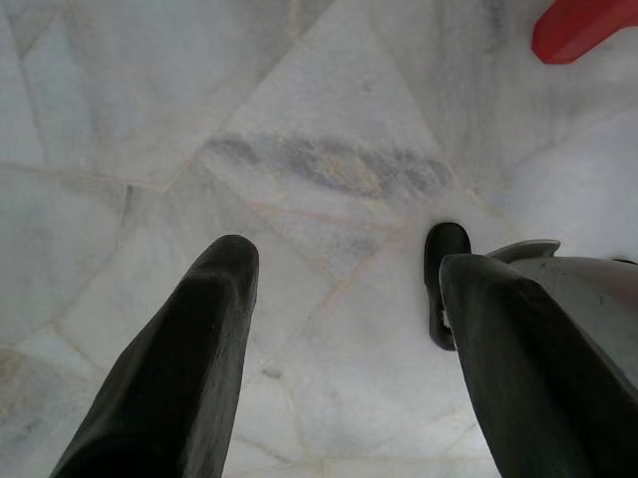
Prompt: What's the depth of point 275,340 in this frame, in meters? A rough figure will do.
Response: approximately 0.66 meters

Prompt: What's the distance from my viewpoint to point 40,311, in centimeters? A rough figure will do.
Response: approximately 69 centimeters

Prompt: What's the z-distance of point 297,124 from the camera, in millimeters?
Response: approximately 624 millimeters

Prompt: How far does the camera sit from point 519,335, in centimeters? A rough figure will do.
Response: approximately 7 centimeters

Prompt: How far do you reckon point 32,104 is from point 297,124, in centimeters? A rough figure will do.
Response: approximately 45 centimeters

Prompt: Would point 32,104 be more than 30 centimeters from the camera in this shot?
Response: yes

